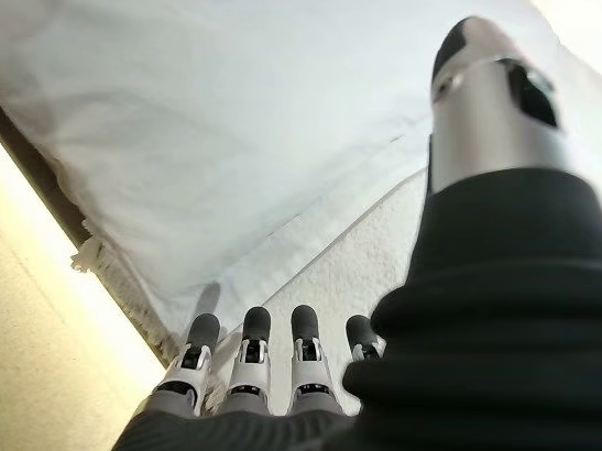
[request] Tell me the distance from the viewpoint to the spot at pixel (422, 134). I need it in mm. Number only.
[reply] 401
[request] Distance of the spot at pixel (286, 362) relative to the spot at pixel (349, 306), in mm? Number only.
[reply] 89
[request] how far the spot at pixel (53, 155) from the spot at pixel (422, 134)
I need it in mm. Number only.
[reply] 419
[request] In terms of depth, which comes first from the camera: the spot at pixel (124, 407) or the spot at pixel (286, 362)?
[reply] spot at pixel (286, 362)
